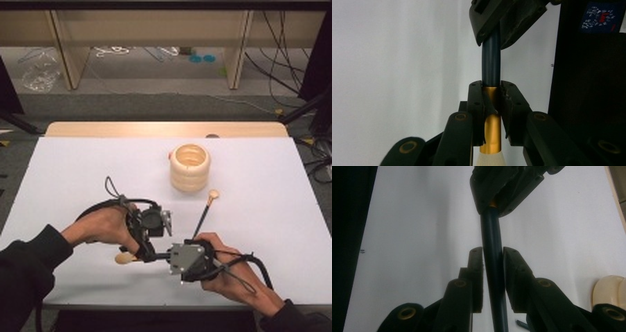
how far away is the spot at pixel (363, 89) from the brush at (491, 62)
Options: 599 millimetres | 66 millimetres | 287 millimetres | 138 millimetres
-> 138 millimetres
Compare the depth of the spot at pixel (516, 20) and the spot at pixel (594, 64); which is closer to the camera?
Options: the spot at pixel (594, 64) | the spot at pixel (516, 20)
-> the spot at pixel (516, 20)
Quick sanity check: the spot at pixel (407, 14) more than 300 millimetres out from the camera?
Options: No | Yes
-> No
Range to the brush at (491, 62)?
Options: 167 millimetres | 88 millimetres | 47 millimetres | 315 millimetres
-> 88 millimetres
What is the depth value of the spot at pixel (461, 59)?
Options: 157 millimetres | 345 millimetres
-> 157 millimetres
